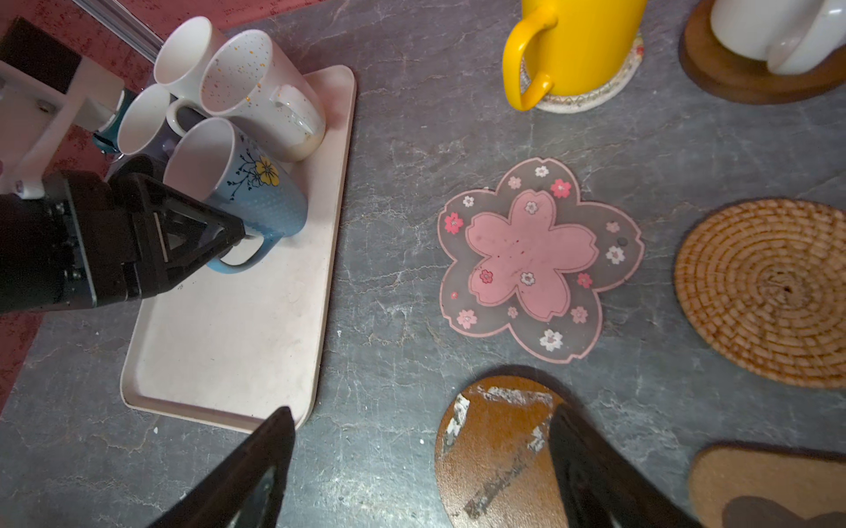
From the fingertips, how far forward (along the gripper axis) is the yellow cup at x=574, y=37?
1. 0.75 meters 2. 0.36 meters 3. 0.18 meters
3
Figure out whether the rattan coaster at x=762, y=259 lies left or right of the hand.
1. right 2. left
1
Tell the distance of the fingers tips to the wooden disc at x=729, y=75.
1. 0.31 meters 2. 0.14 meters
1
gripper to the blue cup at x=227, y=173 move?? left right up down fwd back
1. 0.15 meters to the right, 0.04 meters up, 0.17 meters forward 2. 0.15 meters to the right, 0.04 meters down, 0.17 meters forward 3. 0.15 meters to the left, 0.04 meters down, 0.17 meters forward 4. 0.15 meters to the left, 0.04 meters up, 0.17 meters forward
4
how do i move the hand so it points straight at the yellow cup at x=574, y=37, left/right and up/down
1. 0.11 meters to the right, 0.12 meters up 2. 0.11 meters to the right, 0.12 meters down 3. 0.11 meters to the left, 0.12 meters up 4. 0.11 meters to the left, 0.12 meters down
1
can u tell if the pink flower coaster at x=542, y=248 is left or right of gripper
1. right 2. left
1
